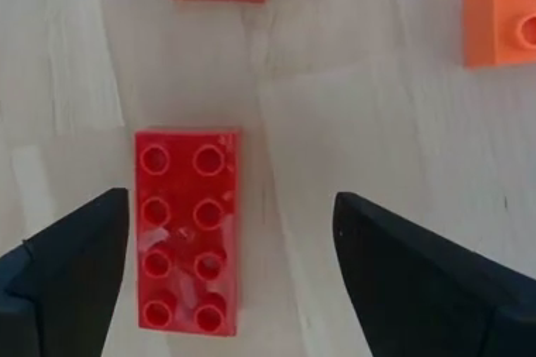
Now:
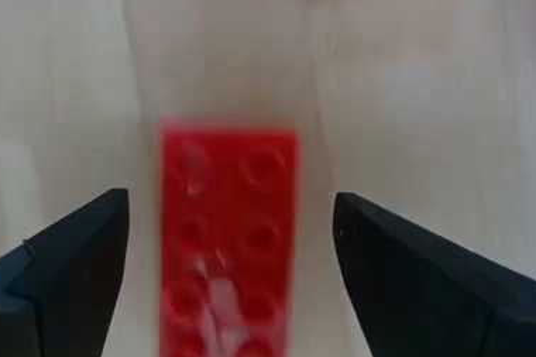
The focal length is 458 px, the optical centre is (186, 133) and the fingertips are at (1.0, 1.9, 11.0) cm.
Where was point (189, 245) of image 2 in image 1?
[157, 224]
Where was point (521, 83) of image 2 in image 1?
[417, 91]
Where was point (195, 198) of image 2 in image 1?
[160, 188]
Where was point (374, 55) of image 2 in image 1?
[302, 72]
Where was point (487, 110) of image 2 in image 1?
[392, 113]
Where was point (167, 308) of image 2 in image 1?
[142, 271]
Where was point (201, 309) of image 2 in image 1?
[169, 272]
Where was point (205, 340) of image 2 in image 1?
[173, 295]
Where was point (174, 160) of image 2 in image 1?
[143, 157]
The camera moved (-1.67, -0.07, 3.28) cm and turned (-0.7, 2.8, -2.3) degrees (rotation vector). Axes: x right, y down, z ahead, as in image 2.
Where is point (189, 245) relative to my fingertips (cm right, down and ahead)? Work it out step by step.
Match in image 1: (157, 224)
Lens distortion: small
With the camera's turn undone = (157, 224) rotated by (0.7, -2.8, 2.3) degrees = (131, 217)
Disparity in x = 131 - 189 = -58 px
Pixels from centre = 131 - 186 = -55 px
Depth = (focal length × move right - pixels from centre × move ahead) / disparity = (458 × (-1.67) - (-55) × 3.28) / (-58) = (-764.86 - (-180.4)) / (-58) = -584.46 / (-58) = 10.1 cm
Right of the camera = (x - centre x) × depth / focal length = (189 - 186) × 10.1 / 458 = 0.1 cm
Down from the camera = (y - centre y) × depth / focal length = (245 - 133) × 10.1 / 458 = 2.5 cm
From the fingertips = (right, down, depth) - fingertips = (0.1, 2.5, 10.1) - (1.0, 1.9, 11.0) = (-0.9, 0.6, -0.9) cm
Would closing now pinch that exact spot? yes
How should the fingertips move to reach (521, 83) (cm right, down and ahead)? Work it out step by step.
Match in image 1: (417, 91)
Lens distortion: small
With the camera's turn undone = (417, 91) rotated by (0.7, -2.8, 2.3) degrees = (391, 95)
Disparity in x = 391 - 521 = -130 px
Pixels from centre = 391 - 186 = 205 px
Depth = (focal length × move right - pixels from centre × move ahead) / disparity = (458 × (-1.67) - 205 × 3.28) / (-130) = (-764.86 - 672.4) / (-130) = -1437.26 / (-130) = 11.1 cm
Right of the camera = (x - centre x) × depth / focal length = (521 - 186) × 11.1 / 458 = 8.1 cm
Down from the camera = (y - centre y) × depth / focal length = (83 - 133) × 11.1 / 458 = -1.2 cm
From the fingertips = (right, down, depth) - fingertips = (8.1, -1.2, 11.1) - (1.0, 1.9, 11.0) = (7.1, -3.1, 0.1) cm
Would closing now pinch that exact spot? no
